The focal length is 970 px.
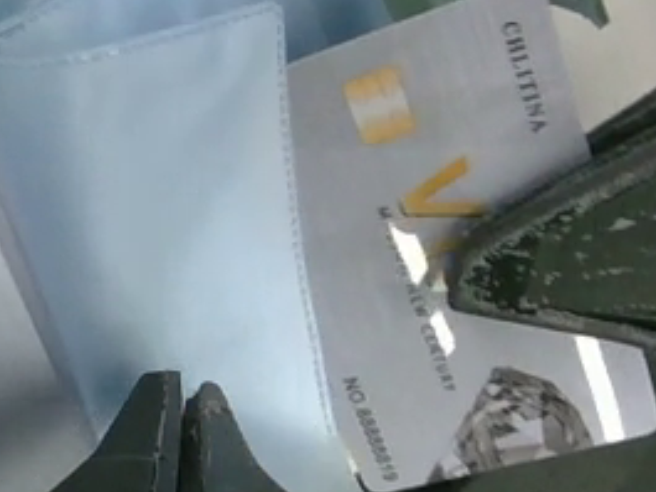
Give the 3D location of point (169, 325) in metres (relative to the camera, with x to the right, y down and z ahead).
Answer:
(-0.024, 0.012, 0.147)

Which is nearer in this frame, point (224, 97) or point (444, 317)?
point (224, 97)

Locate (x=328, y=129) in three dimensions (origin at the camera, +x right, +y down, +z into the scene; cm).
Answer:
(0.0, -1.9, 16.0)

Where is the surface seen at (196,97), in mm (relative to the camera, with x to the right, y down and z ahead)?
(-20, -22, 144)

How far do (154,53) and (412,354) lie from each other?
6.9 cm

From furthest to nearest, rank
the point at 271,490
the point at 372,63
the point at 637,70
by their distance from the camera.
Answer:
1. the point at 637,70
2. the point at 372,63
3. the point at 271,490

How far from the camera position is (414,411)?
17.5 cm

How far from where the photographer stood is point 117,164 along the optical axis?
140 mm

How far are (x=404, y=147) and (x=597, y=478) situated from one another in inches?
5.01

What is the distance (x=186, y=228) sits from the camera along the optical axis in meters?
0.146

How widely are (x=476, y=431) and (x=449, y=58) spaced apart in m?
0.066

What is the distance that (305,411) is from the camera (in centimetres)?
16.1

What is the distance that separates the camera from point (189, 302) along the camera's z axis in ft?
0.485

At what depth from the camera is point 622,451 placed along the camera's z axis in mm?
255

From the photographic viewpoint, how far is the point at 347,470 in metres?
0.170

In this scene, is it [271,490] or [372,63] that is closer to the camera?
[271,490]

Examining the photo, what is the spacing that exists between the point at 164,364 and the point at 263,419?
20 mm

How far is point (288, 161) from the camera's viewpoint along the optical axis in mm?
153

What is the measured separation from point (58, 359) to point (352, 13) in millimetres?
83

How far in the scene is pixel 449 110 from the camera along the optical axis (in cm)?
15.8

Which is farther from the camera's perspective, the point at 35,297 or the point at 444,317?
the point at 444,317

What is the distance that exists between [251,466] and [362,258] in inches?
2.57

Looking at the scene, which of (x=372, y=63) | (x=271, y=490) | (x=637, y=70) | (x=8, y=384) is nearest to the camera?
(x=271, y=490)
